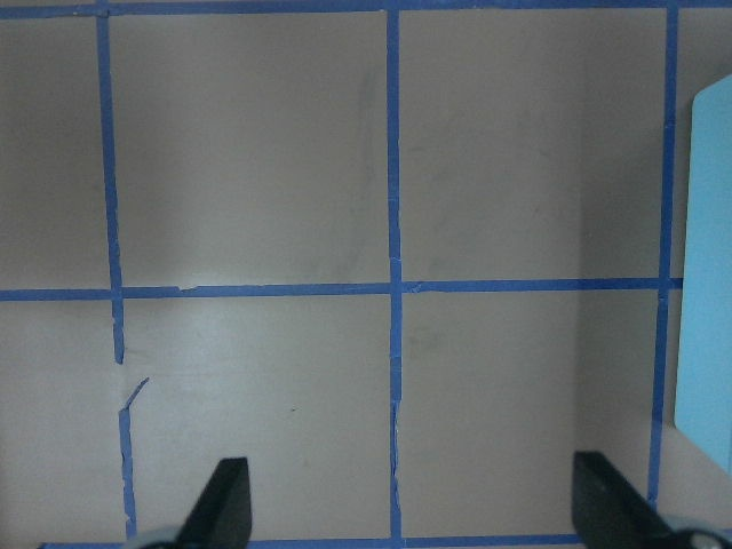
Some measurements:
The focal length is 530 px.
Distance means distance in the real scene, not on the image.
Operator: How far is the point at [470, 44] away from the point at [367, 157]? Spell it out.
Robot: thirteen centimetres
Operator: Check: the point at [470, 44] nearer than 23 centimetres to camera? (Y/N)
Robot: N
Operator: Taking the point at [211, 523] as the reference, how far behind it is the point at [359, 522] in depth? Spell it out.
Robot: thirty-eight centimetres
Operator: Range to the point at [52, 251]? Spell it out.
Robot: forty-six centimetres
